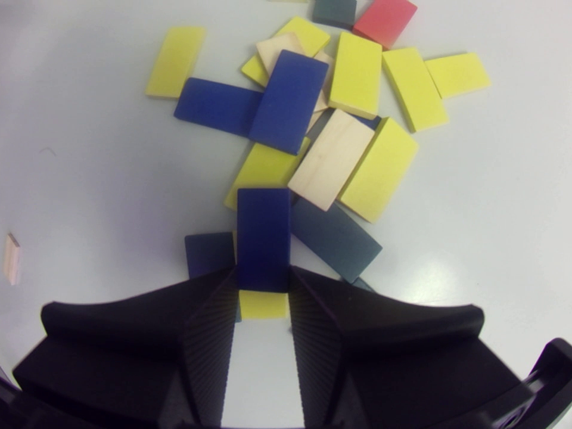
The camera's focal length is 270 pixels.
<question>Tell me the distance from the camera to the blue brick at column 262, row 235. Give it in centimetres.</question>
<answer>Approx. 11.8 cm</answer>
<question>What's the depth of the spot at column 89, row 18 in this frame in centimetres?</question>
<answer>Approx. 11.6 cm</answer>
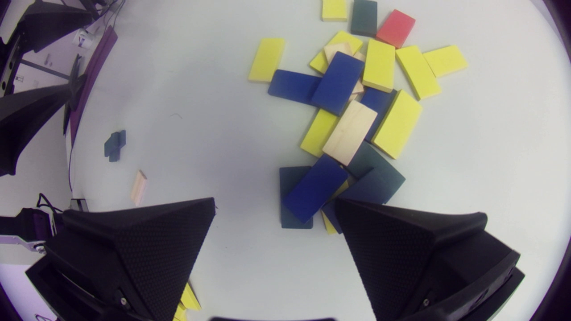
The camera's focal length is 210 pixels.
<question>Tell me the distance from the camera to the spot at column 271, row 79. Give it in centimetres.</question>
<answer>Approx. 15.0 cm</answer>
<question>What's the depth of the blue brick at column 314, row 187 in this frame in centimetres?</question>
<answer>Approx. 12.4 cm</answer>
